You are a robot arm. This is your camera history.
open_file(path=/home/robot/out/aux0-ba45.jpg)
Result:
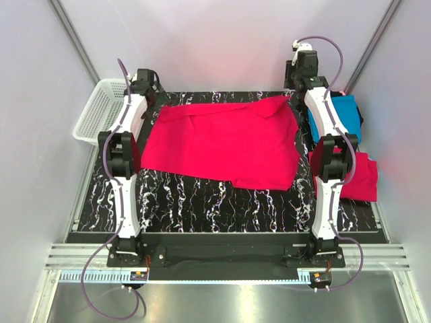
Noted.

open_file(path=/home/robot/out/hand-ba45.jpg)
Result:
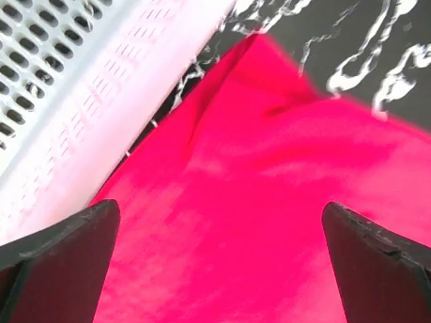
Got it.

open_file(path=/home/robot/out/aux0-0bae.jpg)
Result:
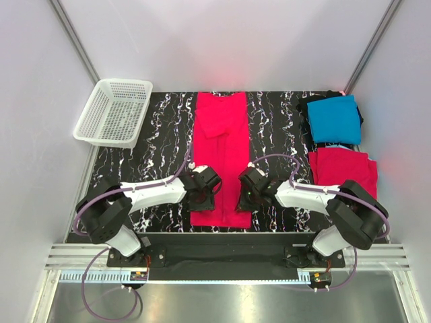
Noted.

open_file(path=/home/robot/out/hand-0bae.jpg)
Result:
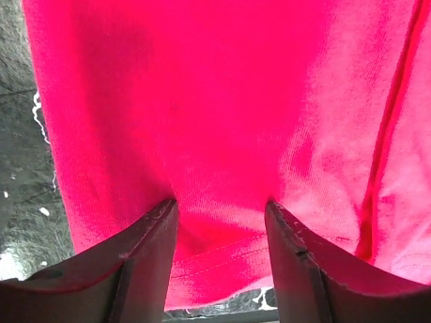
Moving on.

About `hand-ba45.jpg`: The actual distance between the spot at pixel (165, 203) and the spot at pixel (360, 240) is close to 15.3 cm.
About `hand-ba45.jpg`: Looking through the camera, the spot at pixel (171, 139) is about 23.6 cm away.
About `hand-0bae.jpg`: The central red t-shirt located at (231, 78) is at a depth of 12.0 cm.
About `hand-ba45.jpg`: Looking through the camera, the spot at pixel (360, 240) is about 11.1 cm away.
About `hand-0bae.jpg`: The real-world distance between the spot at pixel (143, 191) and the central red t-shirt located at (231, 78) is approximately 5.3 cm.
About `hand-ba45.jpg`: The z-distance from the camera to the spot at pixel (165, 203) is 24.3 cm.
